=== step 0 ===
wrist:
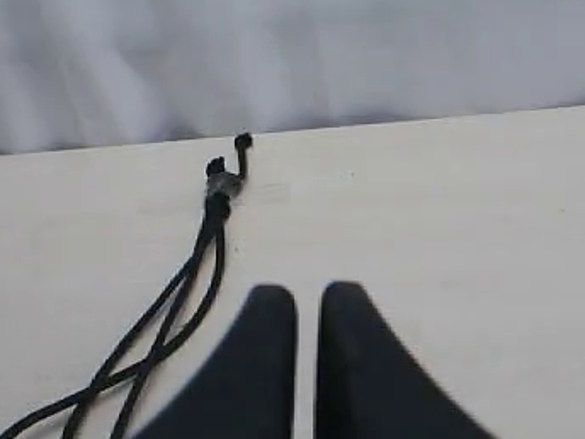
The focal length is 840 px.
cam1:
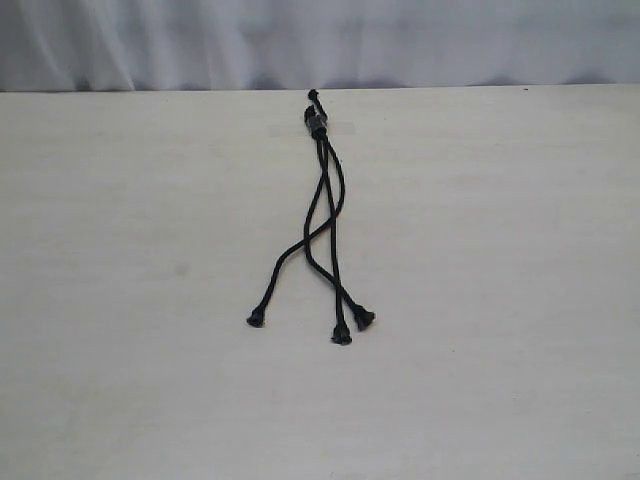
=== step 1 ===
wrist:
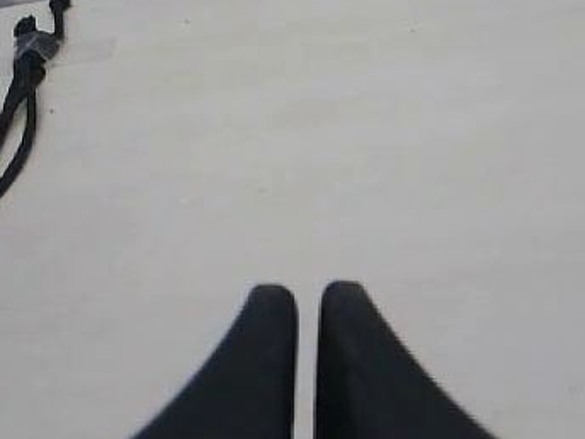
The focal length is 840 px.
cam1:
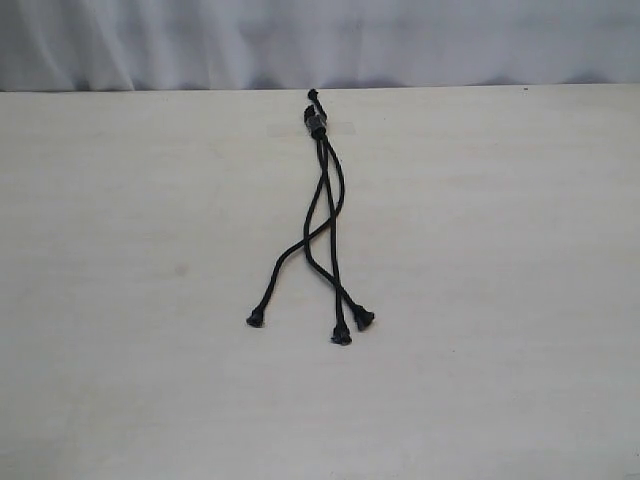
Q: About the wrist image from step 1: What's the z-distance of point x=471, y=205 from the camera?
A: Around 412 mm
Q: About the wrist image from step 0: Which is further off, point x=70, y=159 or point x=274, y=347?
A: Point x=70, y=159
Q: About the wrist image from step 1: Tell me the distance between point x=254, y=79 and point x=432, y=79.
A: Around 118 mm
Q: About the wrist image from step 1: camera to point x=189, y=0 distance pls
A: Around 660 mm
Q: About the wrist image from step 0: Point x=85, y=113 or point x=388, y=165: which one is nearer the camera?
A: Point x=388, y=165
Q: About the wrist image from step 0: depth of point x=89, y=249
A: Around 704 mm
